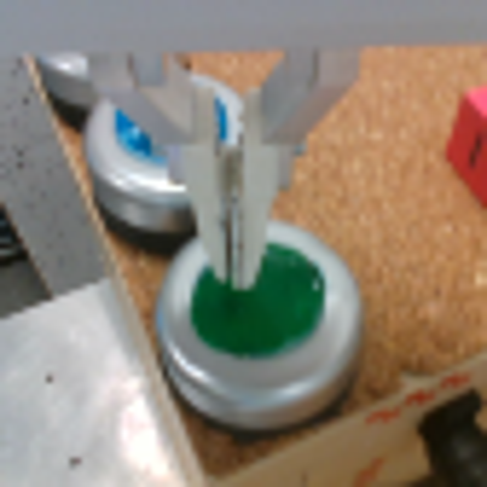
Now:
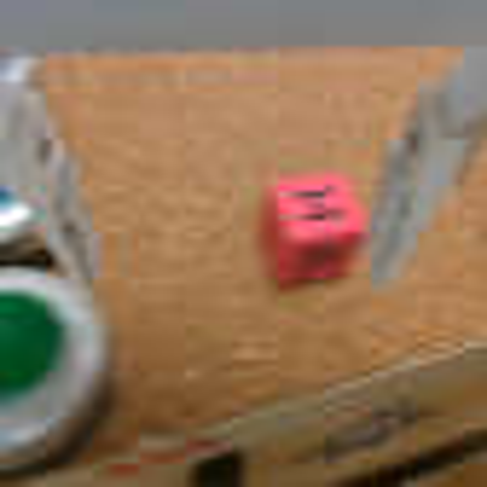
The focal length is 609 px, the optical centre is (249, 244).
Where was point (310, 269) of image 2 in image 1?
out of view
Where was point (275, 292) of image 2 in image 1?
[486, 214]
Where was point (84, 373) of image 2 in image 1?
[352, 316]
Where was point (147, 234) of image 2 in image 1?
[333, 179]
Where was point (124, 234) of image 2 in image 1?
[310, 183]
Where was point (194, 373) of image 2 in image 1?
[432, 308]
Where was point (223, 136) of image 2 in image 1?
[374, 68]
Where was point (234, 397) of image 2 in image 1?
[483, 325]
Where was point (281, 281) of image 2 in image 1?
out of view
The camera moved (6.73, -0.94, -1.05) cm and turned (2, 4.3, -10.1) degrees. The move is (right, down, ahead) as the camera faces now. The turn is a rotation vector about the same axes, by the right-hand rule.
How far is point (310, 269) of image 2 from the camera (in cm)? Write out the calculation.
Match in image 1: out of view, so can't triangulate
Depth by eye ≈ 26.7 cm
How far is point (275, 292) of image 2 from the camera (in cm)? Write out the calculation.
Match in image 1: (486, 214)
Lens distortion: small
Without the rotation = (486, 214) rotated by (-2, -4.3, 10.1) degrees = (435, 273)
Parallax in x = 435 - 275 = 160 px
Pixels from centre = 435 - 249 = 186 px
Depth = (focal length * move right - pixels from centre * move ahead) / parallax = (609 * 6.73 - 186 * (-1.05)) / 160 = (4098.57 - (-195.3)) / 160 = 4293.87 / 160 = 26.8 cm
